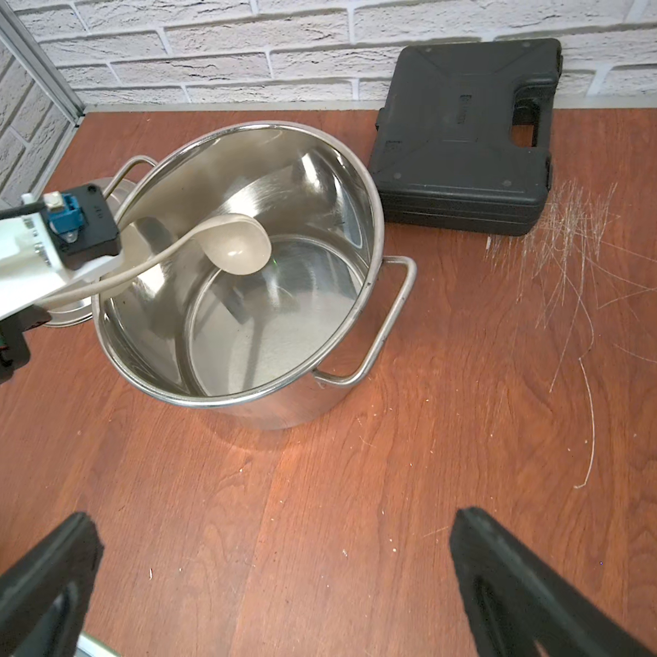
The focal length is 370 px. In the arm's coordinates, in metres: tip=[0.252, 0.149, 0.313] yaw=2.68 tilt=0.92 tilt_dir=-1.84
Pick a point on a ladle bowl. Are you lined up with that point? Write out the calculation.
Ladle bowl: at (241, 246)
Spot straight below the gripper: (354, 513)
Gap right in the picture ≈ -0.116 m
Gap up in the picture ≈ 0.280 m
Picture right, in the arm's axes = (cos(yaw), sin(yaw)) = (cos(2.68), sin(2.68)) = (-0.895, 0.445)
Picture up, in the arm's axes = (-sin(yaw), cos(yaw)) = (-0.445, -0.895)
Move = gap right × picture right + gap up × picture up = -0.116 × (-0.895, 0.445) + 0.280 × (-0.445, -0.895) = (-0.021, -0.302) m
Target = tip + move = (0.252, 0.149) + (-0.021, -0.302) = (0.231, -0.153) m
Distance to move = √((-0.021)² + (-0.302)²) = 0.303 m
Lined up (within 0.02 m)? 0.303 ≥ 0.02, so no
